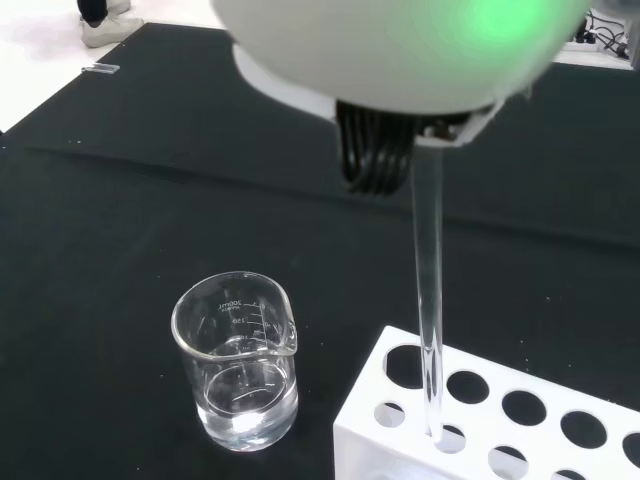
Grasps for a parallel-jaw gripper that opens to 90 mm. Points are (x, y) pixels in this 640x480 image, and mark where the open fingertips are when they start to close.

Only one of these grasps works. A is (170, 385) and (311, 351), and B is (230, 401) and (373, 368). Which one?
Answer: A

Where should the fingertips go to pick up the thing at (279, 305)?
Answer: [[160, 362], [309, 327]]

